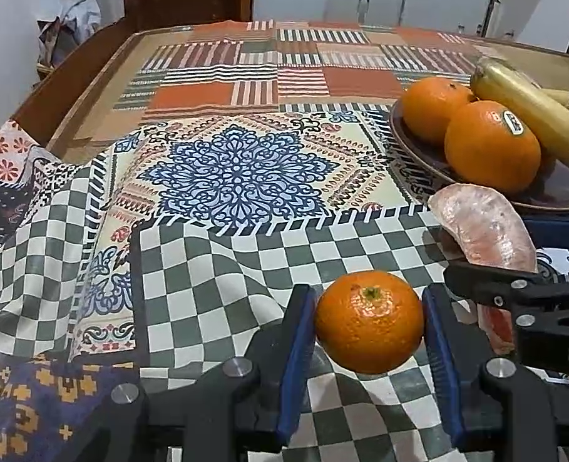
In this image, the depth of the checkered patchwork tablecloth at pixel x=221, y=269 is roughly 19 cm.
The Euclidean distance from the small round orange tangerine at pixel x=369, y=321 to the checkered patchwork tablecloth at pixel x=221, y=269 measures 10 cm.
The 3D distance between the spot at x=352, y=270 and the spot at x=529, y=135 comes to 14 cm.
The scene depth at the spot at x=529, y=135 is 20 cm.
The spot at x=473, y=286 is at a depth of 16 cm.
In camera coordinates, the small round orange tangerine at pixel x=369, y=321 has a depth of 11 cm.
